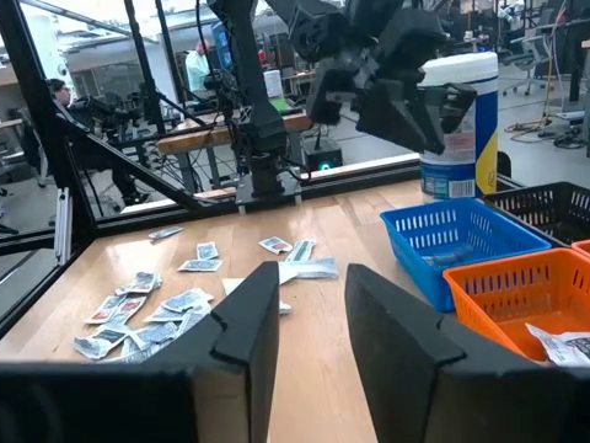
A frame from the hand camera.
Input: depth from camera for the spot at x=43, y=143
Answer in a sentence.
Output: The spot at x=43, y=143 lies at roughly 0.626m from the camera.
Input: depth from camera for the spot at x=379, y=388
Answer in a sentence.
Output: The spot at x=379, y=388 lies at roughly 0.081m from the camera.
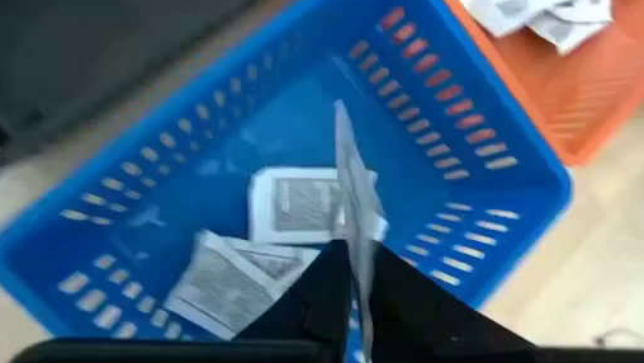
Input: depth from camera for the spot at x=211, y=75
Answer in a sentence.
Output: The spot at x=211, y=75 lies at roughly 0.117m from the camera.
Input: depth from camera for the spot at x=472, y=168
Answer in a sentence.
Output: The spot at x=472, y=168 lies at roughly 0.177m from the camera.
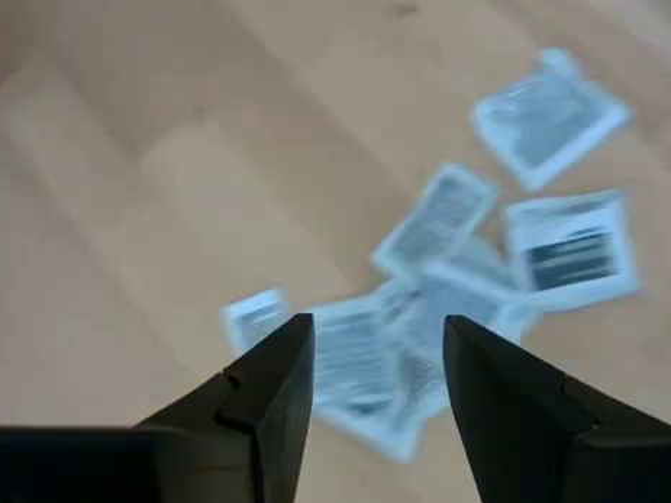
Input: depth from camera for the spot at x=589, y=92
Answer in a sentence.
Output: The spot at x=589, y=92 lies at roughly 0.210m from the camera.
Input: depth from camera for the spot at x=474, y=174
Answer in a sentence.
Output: The spot at x=474, y=174 lies at roughly 0.217m from the camera.
